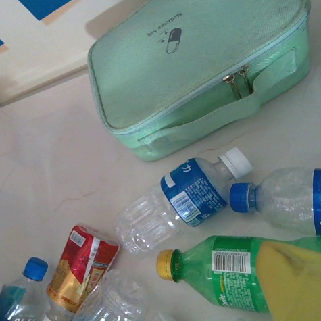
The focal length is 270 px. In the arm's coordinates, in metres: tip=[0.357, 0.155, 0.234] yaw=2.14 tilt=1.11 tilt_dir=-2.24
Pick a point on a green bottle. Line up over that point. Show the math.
Green bottle: pixel (225, 270)
Where the gripper would land: (237, 288)
Error right in the picture ≈ -0.005 m
Error up in the picture ≈ 0.014 m
Picture right, in the arm's axes = (cos(yaw), sin(yaw)) = (cos(2.14), sin(2.14)) = (-0.539, 0.842)
Picture up, in the arm's axes = (-sin(yaw), cos(yaw)) = (-0.842, -0.539)
Move = error right × picture right + error up × picture up = -0.005 × (-0.539, 0.842) + 0.014 × (-0.842, -0.539) = (-0.009, -0.012) m
Goal = tip + move = (0.357, 0.155) + (-0.009, -0.012) = (0.348, 0.143) m
Length of the move = √((-0.009)² + (-0.012)²) = 0.015 m
Lined up before the move (within 0.02 m)? 0.015 < 0.02, so yes
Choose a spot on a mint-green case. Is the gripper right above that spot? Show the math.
Mint-green case: pixel (198, 70)
Where the gripper would land: (237, 288)
Error right in the picture ≈ 0.011 m (measured parallel to the ground, though from here the point appears left of the landing spot)
Error up in the picture ≈ 0.212 m
Picture right, in the arm's axes = (cos(yaw), sin(yaw)) = (cos(2.14), sin(2.14)) = (-0.539, 0.842)
Picture up, in the arm's axes = (-sin(yaw), cos(yaw)) = (-0.842, -0.539)
Move = error right × picture right + error up × picture up = 0.011 × (-0.539, 0.842) + 0.212 × (-0.842, -0.539) = (-0.184, -0.105) m
Goal = tip + move = (0.357, 0.155) + (-0.184, -0.105) = (0.173, 0.050) m
Length of the move = √((-0.184)² + (-0.105)²) = 0.212 m
Lined up (within 0.02 m)? 0.212 ≥ 0.02, so no
